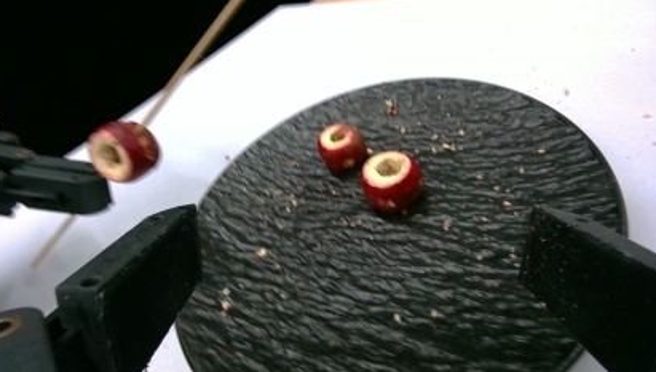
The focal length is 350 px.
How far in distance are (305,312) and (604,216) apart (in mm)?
122

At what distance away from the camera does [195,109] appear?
39.7cm

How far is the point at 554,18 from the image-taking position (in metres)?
0.263

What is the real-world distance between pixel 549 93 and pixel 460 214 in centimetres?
11.3

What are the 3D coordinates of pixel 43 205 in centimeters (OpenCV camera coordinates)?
(-15.1, 1.0, 18.1)

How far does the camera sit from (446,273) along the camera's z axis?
143 millimetres

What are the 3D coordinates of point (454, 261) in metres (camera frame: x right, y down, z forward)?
(0.053, 0.032, 0.145)

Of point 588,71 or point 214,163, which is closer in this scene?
point 588,71

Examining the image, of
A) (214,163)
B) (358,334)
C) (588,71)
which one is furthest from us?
(214,163)

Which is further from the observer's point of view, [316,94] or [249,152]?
[316,94]

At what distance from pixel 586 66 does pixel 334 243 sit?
192 millimetres

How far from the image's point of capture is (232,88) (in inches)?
15.79

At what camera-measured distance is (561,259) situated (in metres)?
0.075

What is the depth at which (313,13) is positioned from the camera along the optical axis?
0.488 m

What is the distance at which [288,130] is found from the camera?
0.248 metres

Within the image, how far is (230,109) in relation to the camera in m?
0.362

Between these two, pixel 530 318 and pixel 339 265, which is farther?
pixel 339 265

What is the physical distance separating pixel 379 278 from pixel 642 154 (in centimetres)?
13.6

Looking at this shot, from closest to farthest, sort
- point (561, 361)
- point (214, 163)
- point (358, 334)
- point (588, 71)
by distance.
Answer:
1. point (561, 361)
2. point (358, 334)
3. point (588, 71)
4. point (214, 163)

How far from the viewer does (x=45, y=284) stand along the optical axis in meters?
0.258

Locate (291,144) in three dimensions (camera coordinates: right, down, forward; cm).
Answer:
(-2.5, -2.9, 24.0)

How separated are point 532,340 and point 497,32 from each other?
0.833ft

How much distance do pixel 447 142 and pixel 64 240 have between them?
12.54 inches
